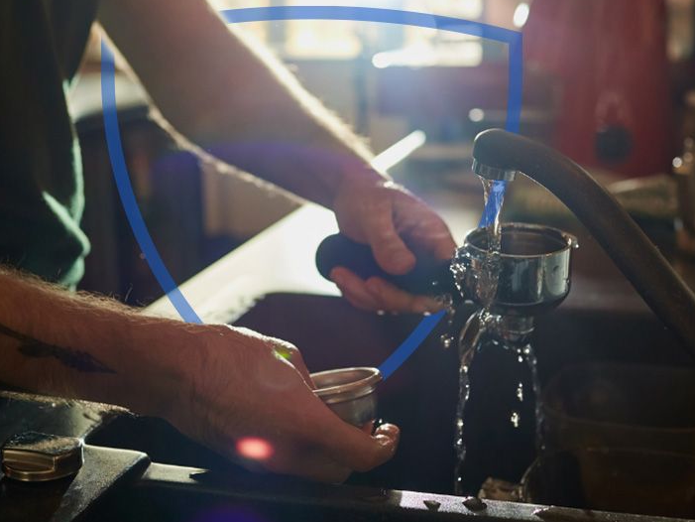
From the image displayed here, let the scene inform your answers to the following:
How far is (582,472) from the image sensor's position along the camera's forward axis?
829 mm

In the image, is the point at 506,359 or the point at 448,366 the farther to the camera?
the point at 448,366

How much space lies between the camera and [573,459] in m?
0.83

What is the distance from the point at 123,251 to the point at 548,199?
2.21m

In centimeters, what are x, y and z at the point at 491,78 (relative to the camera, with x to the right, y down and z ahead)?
(31, -39, 215)

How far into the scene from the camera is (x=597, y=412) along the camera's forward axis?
1.06 m

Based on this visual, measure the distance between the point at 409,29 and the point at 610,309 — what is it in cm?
382

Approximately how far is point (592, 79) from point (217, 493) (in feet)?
4.66

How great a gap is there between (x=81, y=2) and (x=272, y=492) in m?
0.75

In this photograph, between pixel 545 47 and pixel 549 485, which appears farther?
pixel 545 47

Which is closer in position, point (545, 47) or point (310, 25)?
point (545, 47)

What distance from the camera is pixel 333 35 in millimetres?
5139

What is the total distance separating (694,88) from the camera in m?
2.08

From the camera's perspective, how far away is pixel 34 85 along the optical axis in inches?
42.7

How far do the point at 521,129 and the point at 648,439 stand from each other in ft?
4.59

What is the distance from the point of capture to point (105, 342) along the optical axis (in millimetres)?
670

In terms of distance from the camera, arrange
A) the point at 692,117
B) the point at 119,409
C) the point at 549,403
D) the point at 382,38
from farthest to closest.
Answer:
the point at 382,38 > the point at 692,117 > the point at 549,403 > the point at 119,409

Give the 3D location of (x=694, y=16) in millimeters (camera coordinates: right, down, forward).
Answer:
(972, -685, 2794)

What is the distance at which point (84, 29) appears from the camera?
1194 millimetres

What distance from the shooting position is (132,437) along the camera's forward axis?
0.84 metres

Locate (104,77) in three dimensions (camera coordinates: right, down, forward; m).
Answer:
(-0.34, -0.26, 1.38)

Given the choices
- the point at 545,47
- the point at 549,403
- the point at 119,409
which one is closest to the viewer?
the point at 119,409

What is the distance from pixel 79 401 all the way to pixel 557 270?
37cm
